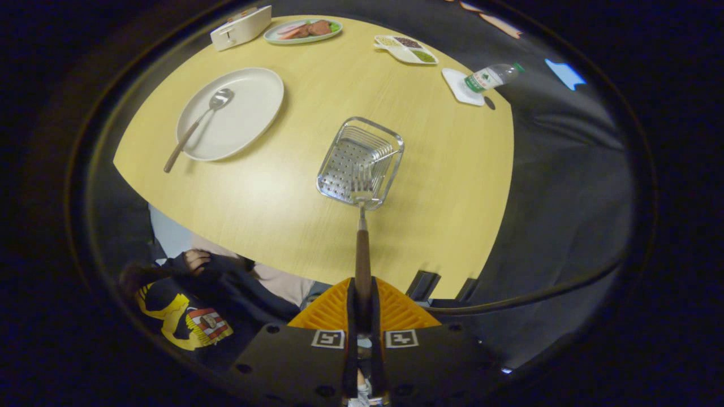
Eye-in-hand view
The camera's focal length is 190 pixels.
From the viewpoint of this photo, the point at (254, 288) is forty-one centimetres away.
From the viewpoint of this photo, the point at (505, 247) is forty-one centimetres away.
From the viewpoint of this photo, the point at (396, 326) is eight centimetres away.
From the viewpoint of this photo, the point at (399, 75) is twenty-nine centimetres away.
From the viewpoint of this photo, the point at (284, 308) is forty-three centimetres away.
